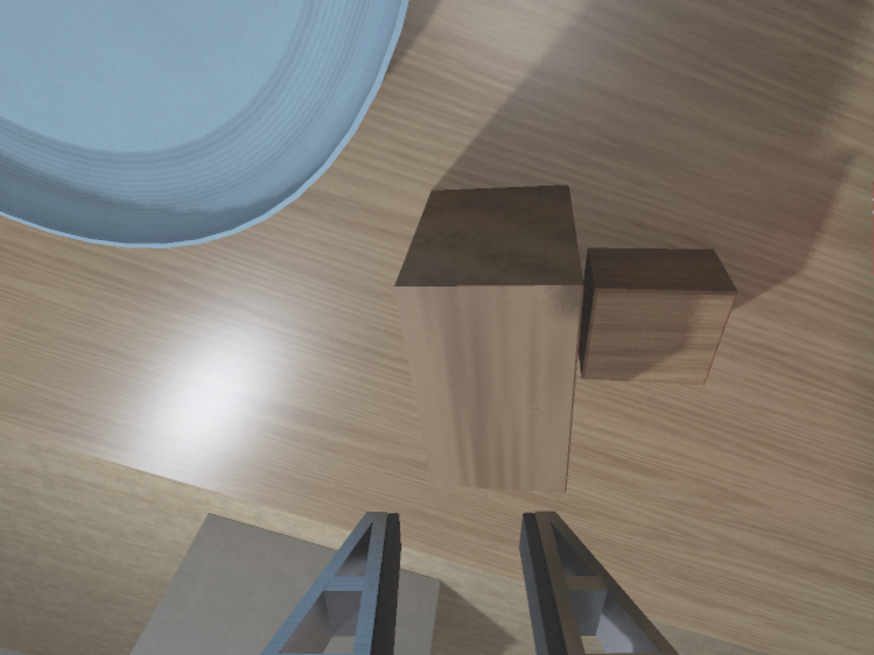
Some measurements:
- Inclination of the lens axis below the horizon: 51°
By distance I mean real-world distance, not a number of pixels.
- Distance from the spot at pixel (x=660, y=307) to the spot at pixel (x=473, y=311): 2 inches
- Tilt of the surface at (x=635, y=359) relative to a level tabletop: 0°
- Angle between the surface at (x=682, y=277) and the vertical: 0°
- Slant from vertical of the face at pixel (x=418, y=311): 90°
